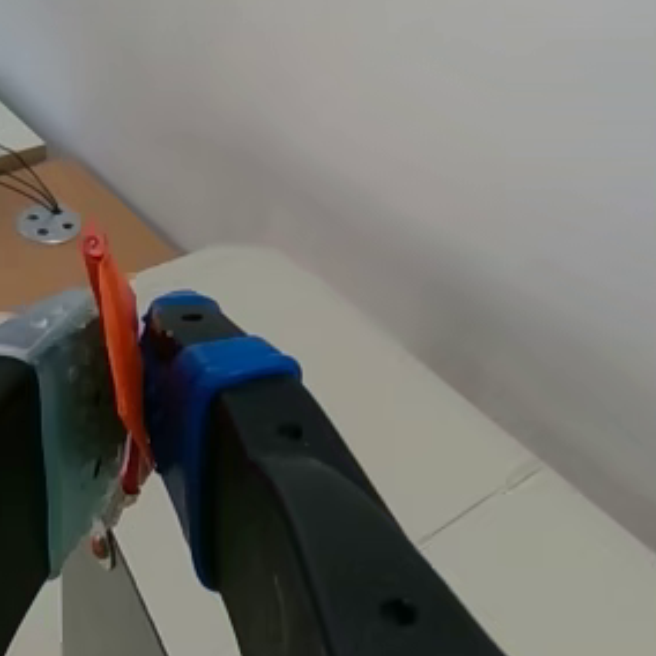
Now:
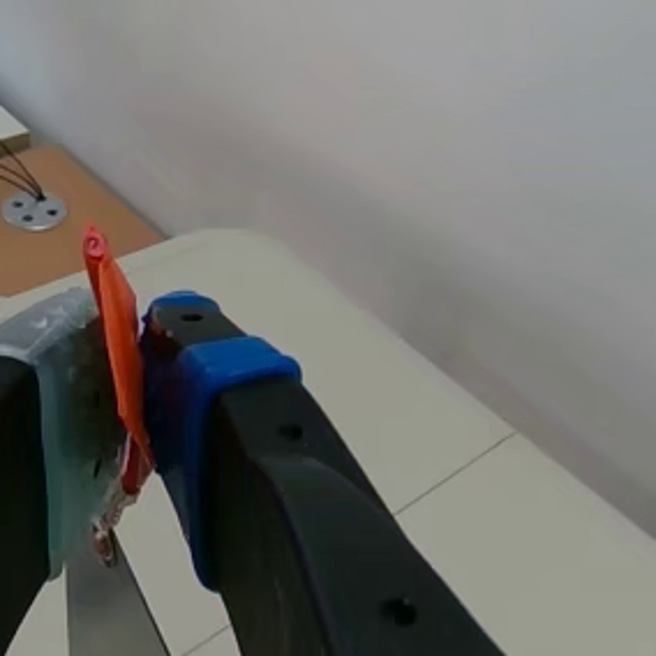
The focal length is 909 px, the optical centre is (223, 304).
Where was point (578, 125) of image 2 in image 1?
[608, 143]
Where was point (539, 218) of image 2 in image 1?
[566, 238]
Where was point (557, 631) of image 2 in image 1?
out of view
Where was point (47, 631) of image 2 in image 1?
out of view
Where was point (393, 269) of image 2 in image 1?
[414, 288]
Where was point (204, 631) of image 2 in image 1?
out of view
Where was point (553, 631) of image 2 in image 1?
out of view
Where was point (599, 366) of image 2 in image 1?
[627, 391]
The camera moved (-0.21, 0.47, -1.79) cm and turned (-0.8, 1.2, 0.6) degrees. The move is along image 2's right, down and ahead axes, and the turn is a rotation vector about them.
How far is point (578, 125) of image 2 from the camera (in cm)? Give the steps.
Match in image 1: (608, 143)
Lens distortion: small
Without the rotation = (608, 143) rotated by (0.8, -1.2, -0.6) degrees = (585, 127)
Parallax in x = 585 − 578 = 7 px, too small to triangulate
Estimated depth ≈ 61.1 cm
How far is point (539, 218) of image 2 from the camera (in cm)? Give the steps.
Match in image 1: (566, 238)
Lens distortion: small
Without the rotation = (566, 238) rotated by (0.8, -1.2, -0.6) degrees = (544, 222)
Parallax in x = 544 − 539 = 5 px, too small to triangulate
Estimated depth ≈ 66.1 cm
